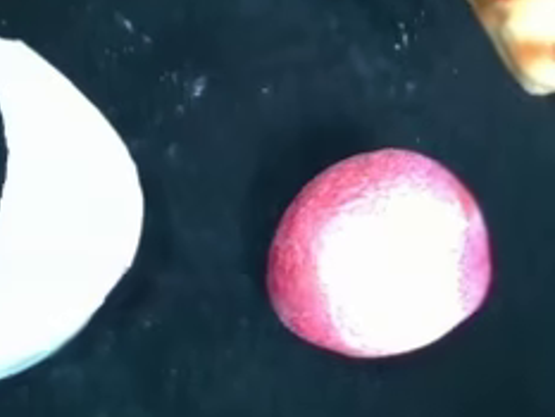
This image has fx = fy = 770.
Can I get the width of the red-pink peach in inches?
2.9 inches.
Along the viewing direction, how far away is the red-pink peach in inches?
9.2 inches.
